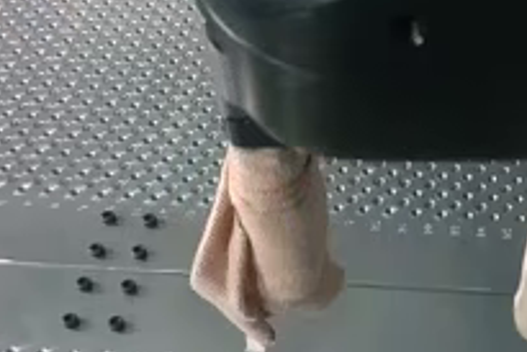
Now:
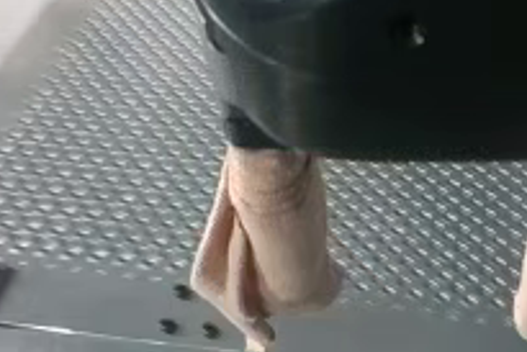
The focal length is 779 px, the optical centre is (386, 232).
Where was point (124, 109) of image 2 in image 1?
[41, 44]
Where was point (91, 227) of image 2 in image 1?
[14, 161]
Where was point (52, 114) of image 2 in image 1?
out of view
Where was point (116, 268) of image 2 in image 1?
[42, 199]
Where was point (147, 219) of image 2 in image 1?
[70, 151]
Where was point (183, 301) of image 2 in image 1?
[112, 227]
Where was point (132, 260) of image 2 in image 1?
[57, 191]
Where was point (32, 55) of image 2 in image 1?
out of view
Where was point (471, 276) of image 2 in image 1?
[391, 189]
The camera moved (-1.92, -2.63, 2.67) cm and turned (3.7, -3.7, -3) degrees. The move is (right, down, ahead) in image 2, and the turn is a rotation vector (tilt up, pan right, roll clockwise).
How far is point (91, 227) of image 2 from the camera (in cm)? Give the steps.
In image 1: (14, 161)
Lens distortion: small
With the camera's turn undone = (14, 161) rotated by (-3.7, 3.7, 3) degrees = (78, 195)
Shift in y = 195 − 227 = -32 px
Pixels from centre = 195 − 232 = -37 px
Depth = (focal length × move down − pixels from centre × move ahead) / shift = (779 × (-2.63) − (-37) × 2.67) / (-32) = (-2048.77 − (-98.79)) / (-32) = -1949.98 / (-32) = 60.9 cm
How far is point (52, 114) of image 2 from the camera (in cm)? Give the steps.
In image 1: out of view, so can't triangulate
Depth by eye ≈ 71.3 cm
